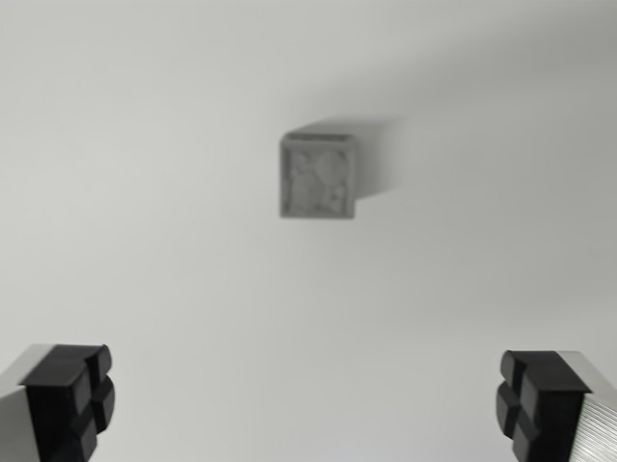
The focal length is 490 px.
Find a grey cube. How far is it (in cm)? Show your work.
Pixel: (318, 161)
Endpoints: (282, 174), (355, 176)
Apparent size = sqrt((355 - 282)**2 + (176 - 174)**2) = 73 px
Real size ~ 5.0 cm
Distance = focal length * real size / apparent size = 490 * 5.0 / 73 = 33.6 cm
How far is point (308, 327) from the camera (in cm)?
42.4
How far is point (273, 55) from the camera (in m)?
0.360
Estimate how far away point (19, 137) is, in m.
0.378
